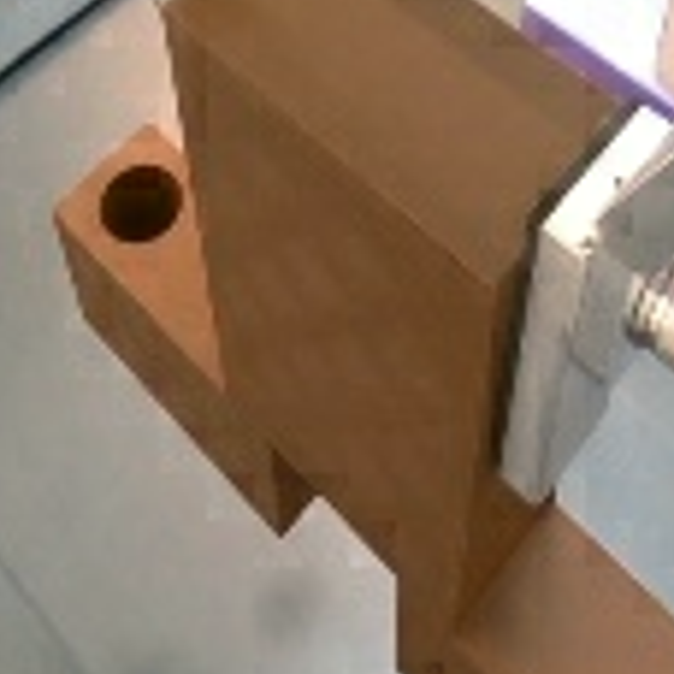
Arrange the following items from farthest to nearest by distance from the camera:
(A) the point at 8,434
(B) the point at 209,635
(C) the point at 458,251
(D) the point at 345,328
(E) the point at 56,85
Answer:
(E) the point at 56,85, (A) the point at 8,434, (B) the point at 209,635, (D) the point at 345,328, (C) the point at 458,251

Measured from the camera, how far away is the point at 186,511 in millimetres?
434

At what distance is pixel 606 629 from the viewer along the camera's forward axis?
0.154m

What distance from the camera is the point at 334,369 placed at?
14.0cm

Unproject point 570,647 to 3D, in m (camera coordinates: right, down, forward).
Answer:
(0.040, 0.039, 0.153)

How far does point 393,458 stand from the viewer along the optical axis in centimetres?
13.9

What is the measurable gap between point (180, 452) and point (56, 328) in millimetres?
92

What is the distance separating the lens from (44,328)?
486mm

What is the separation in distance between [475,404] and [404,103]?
29 millimetres

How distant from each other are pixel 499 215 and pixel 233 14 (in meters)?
0.044

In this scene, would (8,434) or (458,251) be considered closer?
(458,251)

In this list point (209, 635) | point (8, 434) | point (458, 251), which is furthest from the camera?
point (8, 434)

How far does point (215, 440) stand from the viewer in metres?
0.199

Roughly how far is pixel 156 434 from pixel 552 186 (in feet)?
1.209

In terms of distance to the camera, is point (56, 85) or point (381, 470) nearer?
point (381, 470)

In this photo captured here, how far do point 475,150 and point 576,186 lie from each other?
0.042ft

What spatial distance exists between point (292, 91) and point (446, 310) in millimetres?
29

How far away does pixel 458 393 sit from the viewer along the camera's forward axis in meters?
0.116

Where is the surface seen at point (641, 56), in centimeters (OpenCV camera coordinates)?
(16.1, -11.0, 50.0)

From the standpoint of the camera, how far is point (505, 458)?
4.98 inches

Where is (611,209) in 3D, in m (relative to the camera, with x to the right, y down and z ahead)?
(0.029, -0.010, 0.099)

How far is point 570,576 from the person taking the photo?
0.159 meters

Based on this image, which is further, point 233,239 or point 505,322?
point 233,239
